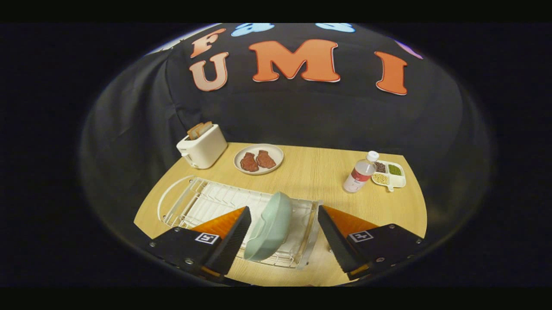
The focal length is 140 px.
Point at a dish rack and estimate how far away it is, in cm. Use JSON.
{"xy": [209, 198], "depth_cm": 41.3}
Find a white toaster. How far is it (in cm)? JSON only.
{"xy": [202, 150], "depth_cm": 47.8}
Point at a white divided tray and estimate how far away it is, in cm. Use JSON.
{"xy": [395, 180], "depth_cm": 38.4}
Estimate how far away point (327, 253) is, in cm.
25.9
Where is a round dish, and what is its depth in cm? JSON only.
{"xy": [274, 151], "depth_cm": 56.9}
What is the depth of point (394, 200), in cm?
33.9
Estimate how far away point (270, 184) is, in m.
0.456
